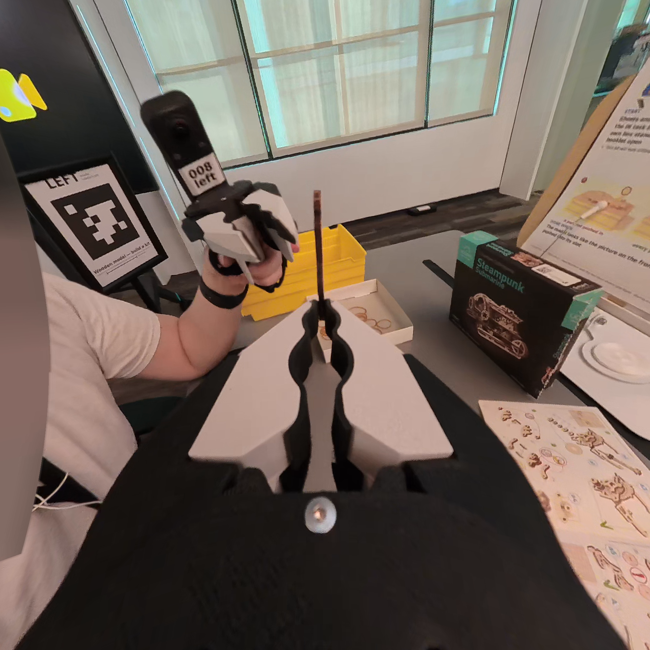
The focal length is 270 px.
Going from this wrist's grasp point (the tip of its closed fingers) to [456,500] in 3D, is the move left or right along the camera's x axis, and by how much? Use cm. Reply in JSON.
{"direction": "right", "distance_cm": 2.8}

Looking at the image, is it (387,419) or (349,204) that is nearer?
(387,419)

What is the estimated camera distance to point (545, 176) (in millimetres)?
2831

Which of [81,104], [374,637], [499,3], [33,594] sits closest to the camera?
[374,637]

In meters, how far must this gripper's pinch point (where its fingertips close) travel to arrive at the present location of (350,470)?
0.277

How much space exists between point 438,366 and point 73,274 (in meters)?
0.918

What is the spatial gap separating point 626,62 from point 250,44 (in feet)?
10.232

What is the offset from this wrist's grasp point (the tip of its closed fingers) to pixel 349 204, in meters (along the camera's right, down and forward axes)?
(0.265, -1.259, 2.738)

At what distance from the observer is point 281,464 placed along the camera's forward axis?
0.072m

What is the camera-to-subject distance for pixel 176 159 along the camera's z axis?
0.828 ft

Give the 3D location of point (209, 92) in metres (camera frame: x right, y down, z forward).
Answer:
(-0.951, -1.903, 2.236)

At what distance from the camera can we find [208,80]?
2.187 meters

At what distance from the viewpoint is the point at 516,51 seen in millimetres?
2437

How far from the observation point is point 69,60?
962 mm

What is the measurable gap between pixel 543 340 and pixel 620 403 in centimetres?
14.7

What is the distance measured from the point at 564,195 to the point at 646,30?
11.998 feet

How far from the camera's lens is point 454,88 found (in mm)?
2559

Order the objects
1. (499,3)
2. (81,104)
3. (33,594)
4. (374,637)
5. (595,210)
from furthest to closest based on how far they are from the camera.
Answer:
(499,3)
(81,104)
(595,210)
(33,594)
(374,637)

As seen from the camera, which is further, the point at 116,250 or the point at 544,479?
the point at 116,250

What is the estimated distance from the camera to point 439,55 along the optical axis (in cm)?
239.9

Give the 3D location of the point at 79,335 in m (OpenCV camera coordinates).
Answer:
(-0.308, 0.013, 0.343)

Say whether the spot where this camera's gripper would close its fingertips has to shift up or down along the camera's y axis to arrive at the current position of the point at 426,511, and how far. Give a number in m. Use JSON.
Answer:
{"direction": "down", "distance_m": 0.048}

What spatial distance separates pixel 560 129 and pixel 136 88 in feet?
12.037

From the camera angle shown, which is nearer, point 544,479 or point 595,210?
point 544,479

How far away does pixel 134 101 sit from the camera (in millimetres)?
2095

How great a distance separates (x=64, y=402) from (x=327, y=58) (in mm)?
3031

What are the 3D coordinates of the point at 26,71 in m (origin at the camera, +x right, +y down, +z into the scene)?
(-1.048, -0.890, 0.959)
